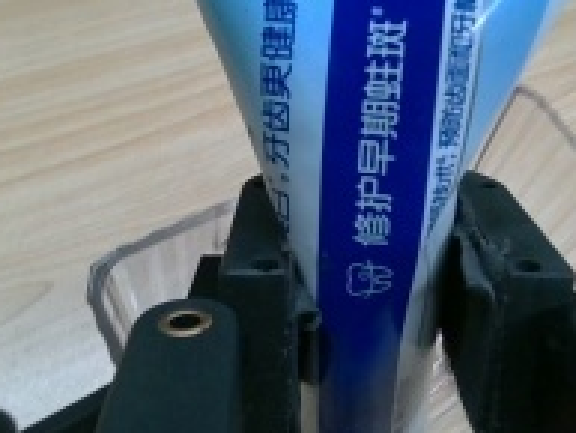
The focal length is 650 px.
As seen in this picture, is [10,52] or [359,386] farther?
[10,52]

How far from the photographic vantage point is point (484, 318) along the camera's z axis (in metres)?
0.079

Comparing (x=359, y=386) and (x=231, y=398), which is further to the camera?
(x=359, y=386)

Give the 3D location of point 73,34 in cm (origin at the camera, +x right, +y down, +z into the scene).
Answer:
(-9.9, -8.4, 29.9)

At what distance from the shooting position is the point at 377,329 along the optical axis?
0.085 metres

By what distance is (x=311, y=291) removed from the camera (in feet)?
0.278

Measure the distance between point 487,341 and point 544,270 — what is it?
11 mm

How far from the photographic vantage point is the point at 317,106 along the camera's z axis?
7.4 cm

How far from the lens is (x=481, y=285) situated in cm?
8.0

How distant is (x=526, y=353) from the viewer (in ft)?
0.257

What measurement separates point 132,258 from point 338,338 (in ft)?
0.527

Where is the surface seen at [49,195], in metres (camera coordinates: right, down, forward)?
(-0.093, -0.008, 0.254)

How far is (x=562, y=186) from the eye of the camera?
0.292 metres

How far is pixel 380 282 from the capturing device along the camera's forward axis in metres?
0.082

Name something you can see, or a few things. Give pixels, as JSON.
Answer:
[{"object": "clear plastic box", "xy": [120, 276]}]

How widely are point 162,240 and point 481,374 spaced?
0.178m

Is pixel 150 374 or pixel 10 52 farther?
pixel 10 52
